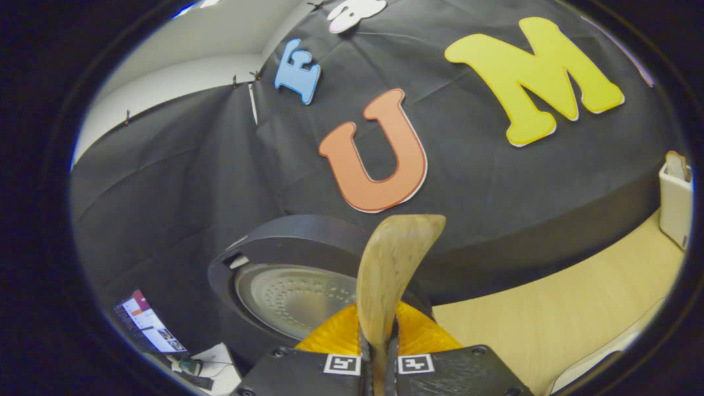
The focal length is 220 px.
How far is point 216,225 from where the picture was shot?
0.696m

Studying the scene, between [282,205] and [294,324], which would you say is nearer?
[294,324]

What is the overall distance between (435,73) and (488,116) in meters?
0.180

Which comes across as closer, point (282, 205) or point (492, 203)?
point (492, 203)

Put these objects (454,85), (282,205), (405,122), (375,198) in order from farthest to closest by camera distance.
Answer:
1. (282,205)
2. (375,198)
3. (405,122)
4. (454,85)

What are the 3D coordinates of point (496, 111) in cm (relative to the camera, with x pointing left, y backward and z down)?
(-30.0, -35.5, -22.7)

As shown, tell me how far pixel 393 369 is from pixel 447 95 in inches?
21.51

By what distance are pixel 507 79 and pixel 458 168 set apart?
0.279 metres

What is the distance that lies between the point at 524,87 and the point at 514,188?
0.871ft

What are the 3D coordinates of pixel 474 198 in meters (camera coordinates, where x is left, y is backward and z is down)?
(-0.276, -0.433, -0.007)

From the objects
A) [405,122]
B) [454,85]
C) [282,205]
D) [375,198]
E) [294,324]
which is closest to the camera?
[294,324]

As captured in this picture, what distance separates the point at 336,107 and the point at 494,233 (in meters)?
0.614

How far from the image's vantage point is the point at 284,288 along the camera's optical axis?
0.188 metres

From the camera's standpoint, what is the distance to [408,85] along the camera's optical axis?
0.474 metres

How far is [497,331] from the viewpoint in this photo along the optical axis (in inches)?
10.56

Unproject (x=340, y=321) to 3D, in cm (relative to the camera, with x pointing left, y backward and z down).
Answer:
(0.8, -9.8, 7.5)

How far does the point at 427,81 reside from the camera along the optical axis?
17.29 inches

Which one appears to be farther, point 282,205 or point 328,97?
point 282,205

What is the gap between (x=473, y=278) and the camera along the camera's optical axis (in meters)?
0.476

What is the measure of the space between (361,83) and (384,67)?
0.093 meters

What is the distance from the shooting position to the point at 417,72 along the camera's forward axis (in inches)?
17.58

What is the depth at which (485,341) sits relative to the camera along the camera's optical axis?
260mm

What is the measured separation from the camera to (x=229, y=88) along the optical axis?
2.877ft
